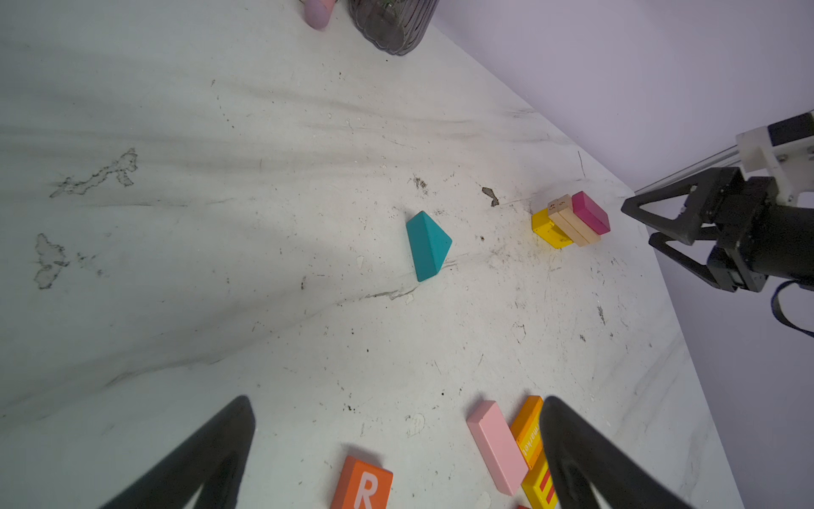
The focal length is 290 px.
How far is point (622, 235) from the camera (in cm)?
61.2
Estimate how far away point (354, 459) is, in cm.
18.2
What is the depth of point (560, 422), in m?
0.085
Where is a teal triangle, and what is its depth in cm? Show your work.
Location: (427, 246)
Endpoints: (424, 211), (437, 273)
Size in pixels = √((437 - 424)² + (273 - 211)²) = 63 px
Actual size ≈ 5.6 cm
Distance from the camera = focal length · actual size / size in pixels = 290 · 5.6 / 63 = 25.8 cm
